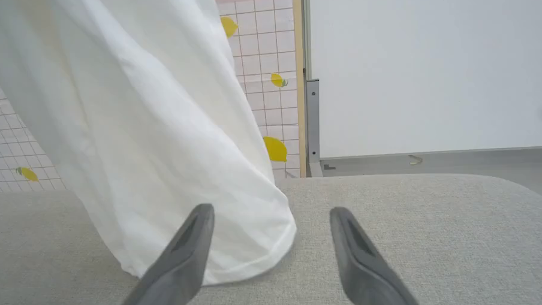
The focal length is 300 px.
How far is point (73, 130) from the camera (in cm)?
20.0
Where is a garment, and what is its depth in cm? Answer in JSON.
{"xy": [103, 45], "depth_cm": 16.4}
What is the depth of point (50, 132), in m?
0.206
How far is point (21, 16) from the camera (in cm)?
16.6
